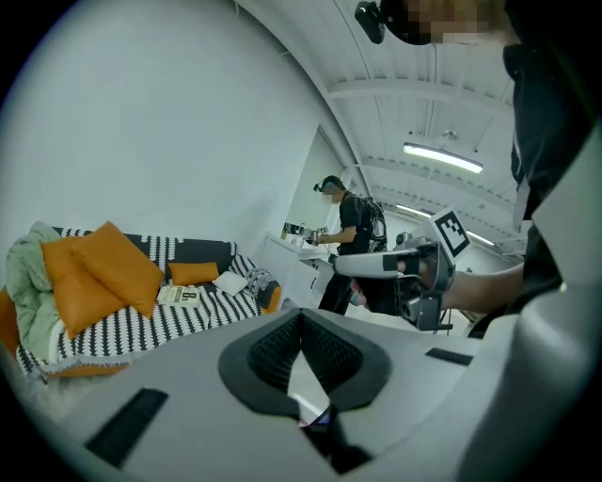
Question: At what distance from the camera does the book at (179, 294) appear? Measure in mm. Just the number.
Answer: 679

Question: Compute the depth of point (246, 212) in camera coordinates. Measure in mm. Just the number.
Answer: 1320

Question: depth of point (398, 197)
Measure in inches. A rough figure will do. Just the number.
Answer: 137

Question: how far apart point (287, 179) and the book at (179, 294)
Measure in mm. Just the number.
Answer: 1496

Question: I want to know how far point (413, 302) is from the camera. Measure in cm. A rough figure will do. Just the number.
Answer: 15

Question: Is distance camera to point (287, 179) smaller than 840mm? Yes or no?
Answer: No

